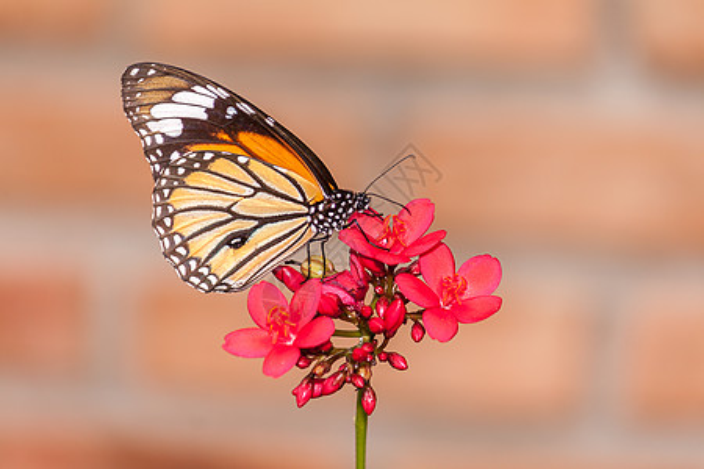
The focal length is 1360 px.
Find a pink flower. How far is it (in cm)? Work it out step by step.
Location: (280, 327)
Endpoints: (232, 354), (319, 299)
Apparent size = √((319 - 232)² + (354 - 299)²) = 103 px
True size ≈ 2.0 cm
Depth = focal length × true size / apparent size = 1360 × 2.0 / 103 = 26.4 cm
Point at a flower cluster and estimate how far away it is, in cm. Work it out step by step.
Location: (366, 305)
Endpoints: (238, 355), (488, 255)
Apparent size = √((488 - 238)² + (355 - 255)²) = 269 px
True size ≈ 5.2 cm
Depth = focal length × true size / apparent size = 1360 × 5.2 / 269 = 26.3 cm
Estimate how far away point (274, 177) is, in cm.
32.3
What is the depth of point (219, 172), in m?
0.323
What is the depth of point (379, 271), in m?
0.270
